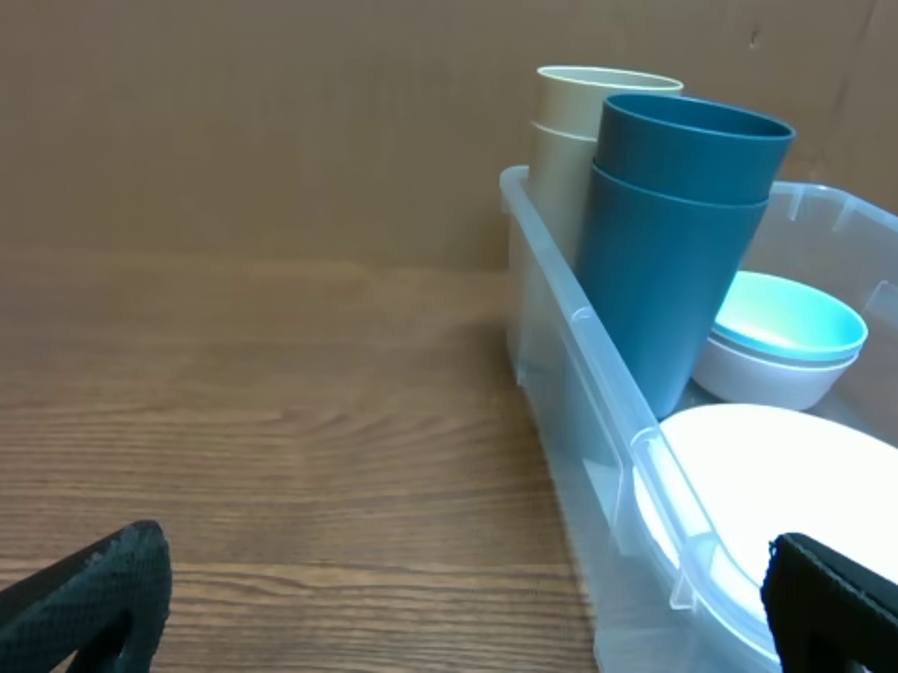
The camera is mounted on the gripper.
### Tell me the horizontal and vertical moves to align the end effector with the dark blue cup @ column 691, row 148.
Right 94 millimeters, up 31 millimeters

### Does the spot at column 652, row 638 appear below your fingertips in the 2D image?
Yes

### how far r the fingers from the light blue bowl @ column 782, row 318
425 millimeters

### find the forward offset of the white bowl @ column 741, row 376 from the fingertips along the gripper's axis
279 millimeters

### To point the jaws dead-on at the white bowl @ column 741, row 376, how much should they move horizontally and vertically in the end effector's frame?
Right 179 millimeters, down 127 millimeters

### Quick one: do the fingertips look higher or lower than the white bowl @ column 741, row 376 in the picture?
Lower

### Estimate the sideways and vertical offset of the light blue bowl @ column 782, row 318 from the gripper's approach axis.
Right 230 millimeters, down 112 millimeters

